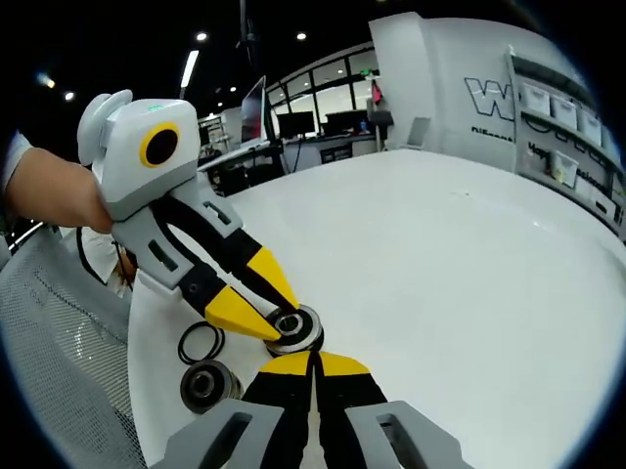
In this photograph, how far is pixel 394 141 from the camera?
2.099m

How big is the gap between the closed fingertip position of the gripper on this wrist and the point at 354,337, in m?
0.027

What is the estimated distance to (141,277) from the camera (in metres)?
0.088

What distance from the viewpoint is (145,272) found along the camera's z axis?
0.089 m

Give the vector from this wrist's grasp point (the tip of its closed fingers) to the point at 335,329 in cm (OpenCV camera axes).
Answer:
(1.1, -0.3, 2.0)

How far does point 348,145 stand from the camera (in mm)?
2010

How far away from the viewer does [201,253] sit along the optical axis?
0.276 meters

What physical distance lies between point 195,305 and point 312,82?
14.711 feet

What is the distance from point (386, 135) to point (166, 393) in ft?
9.040

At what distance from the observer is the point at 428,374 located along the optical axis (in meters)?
0.100

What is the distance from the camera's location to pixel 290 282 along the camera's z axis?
0.645ft

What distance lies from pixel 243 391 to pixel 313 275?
0.411ft

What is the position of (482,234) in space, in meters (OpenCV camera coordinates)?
(0.228, -0.022, 0.213)

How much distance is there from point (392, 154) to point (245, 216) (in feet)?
2.344

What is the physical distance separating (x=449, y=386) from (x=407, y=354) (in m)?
0.039

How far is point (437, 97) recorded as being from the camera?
1.430 metres

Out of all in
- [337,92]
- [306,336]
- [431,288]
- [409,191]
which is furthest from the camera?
[337,92]

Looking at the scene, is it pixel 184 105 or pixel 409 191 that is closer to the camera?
pixel 184 105

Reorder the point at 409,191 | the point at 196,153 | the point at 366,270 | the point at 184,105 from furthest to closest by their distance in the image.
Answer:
the point at 409,191
the point at 366,270
the point at 196,153
the point at 184,105

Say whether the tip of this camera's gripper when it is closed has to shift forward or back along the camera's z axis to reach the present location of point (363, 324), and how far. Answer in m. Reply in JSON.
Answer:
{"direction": "forward", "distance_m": 0.019}

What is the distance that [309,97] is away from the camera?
3392mm

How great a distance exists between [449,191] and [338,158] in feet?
6.139

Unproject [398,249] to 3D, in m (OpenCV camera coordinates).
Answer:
(0.093, -0.001, 0.216)

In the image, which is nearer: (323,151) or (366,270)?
(366,270)

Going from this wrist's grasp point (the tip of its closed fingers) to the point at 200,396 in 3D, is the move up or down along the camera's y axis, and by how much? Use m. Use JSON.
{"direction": "down", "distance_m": 0.026}

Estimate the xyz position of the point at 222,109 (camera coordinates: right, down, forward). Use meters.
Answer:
(-2.055, -3.157, 3.516)

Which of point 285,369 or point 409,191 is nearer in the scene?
point 285,369
